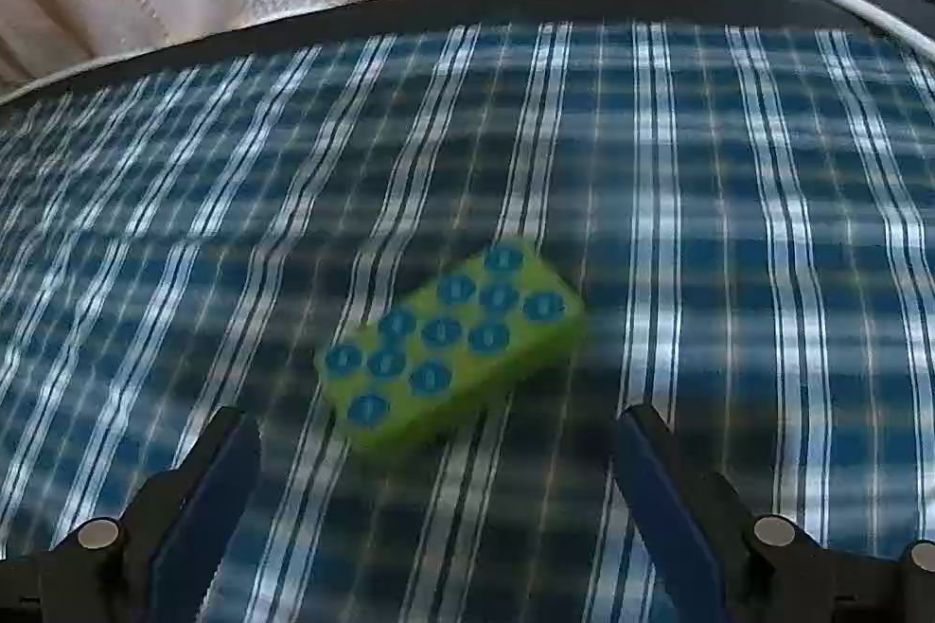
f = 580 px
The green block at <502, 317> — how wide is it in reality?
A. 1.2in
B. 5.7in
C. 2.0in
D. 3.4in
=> A. 1.2in
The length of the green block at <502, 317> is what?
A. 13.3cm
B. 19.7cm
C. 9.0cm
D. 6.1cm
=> D. 6.1cm
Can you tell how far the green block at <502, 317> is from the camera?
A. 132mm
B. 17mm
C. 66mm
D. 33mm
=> A. 132mm
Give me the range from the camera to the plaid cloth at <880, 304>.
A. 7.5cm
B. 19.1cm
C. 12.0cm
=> C. 12.0cm
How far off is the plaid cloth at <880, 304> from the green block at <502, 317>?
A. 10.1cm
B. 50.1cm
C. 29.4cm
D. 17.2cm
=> A. 10.1cm
